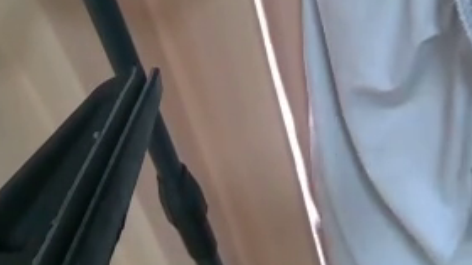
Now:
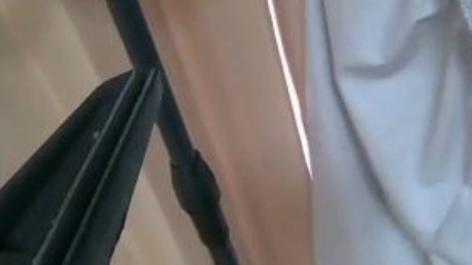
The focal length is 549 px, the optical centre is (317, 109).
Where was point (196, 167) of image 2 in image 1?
[183, 181]
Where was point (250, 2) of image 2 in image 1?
[239, 16]
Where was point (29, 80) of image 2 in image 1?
[18, 94]
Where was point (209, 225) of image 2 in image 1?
[197, 238]
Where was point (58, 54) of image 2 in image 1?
[47, 68]
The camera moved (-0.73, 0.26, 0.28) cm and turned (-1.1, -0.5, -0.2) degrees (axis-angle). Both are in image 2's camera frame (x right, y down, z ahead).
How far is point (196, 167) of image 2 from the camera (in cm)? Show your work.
Same point in image 1: (183, 181)
Lens distortion: small
With the camera's turn undone = (183, 181) rotated by (1.1, 0.5, 0.2) degrees = (188, 170)
Disparity in x = 188 - 196 = -8 px, too small to triangulate
Depth ≈ 41.8 cm
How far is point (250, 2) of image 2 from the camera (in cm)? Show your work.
Same point in image 1: (239, 16)
Lens distortion: small
With the camera's turn undone = (239, 16) rotated by (1.1, 0.5, 0.2) degrees = (244, 5)
Disparity in x = 244 - 250 = -6 px, too small to triangulate
Depth ≈ 61.2 cm
